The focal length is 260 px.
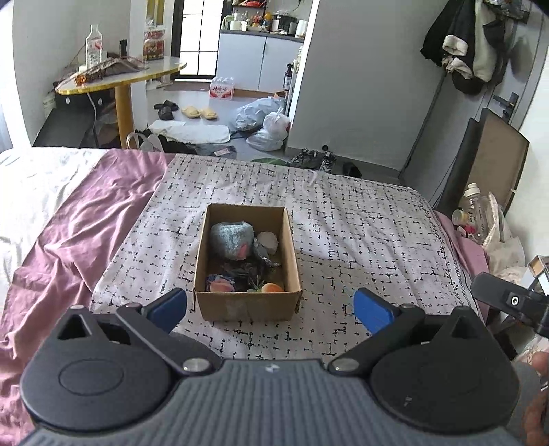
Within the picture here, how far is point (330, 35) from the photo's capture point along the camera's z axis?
3.628ft

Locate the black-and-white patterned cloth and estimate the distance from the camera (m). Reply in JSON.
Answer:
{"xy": [343, 223], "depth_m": 0.624}

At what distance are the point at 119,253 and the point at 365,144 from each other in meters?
1.633

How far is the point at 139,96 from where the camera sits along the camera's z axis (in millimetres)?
1458

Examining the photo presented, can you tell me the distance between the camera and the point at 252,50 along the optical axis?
2.104m

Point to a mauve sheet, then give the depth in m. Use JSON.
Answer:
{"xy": [79, 223], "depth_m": 0.491}

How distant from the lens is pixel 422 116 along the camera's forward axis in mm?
1398

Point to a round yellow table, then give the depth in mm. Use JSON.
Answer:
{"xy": [120, 79], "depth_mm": 602}

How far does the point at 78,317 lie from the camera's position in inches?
2.79

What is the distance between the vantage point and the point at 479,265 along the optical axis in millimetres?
566

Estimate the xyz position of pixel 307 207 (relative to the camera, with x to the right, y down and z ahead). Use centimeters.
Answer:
(9.3, -5.7, 64.7)

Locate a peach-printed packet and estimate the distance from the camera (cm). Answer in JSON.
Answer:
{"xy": [220, 285], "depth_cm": 40.8}

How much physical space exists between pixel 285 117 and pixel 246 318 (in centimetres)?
149.4

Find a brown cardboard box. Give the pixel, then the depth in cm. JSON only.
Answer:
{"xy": [247, 310], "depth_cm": 35.9}

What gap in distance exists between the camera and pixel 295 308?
0.364 metres

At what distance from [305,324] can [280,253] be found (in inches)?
5.77

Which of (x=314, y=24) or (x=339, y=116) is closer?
(x=314, y=24)

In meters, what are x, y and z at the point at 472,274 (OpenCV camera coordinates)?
(0.582, 0.132, 0.557)

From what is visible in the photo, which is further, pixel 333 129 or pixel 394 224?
pixel 333 129

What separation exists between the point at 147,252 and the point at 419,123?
177.7cm

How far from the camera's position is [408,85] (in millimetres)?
1262

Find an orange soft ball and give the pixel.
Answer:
[272,287]

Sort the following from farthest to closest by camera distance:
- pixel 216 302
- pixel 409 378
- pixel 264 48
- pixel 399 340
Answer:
1. pixel 264 48
2. pixel 216 302
3. pixel 399 340
4. pixel 409 378
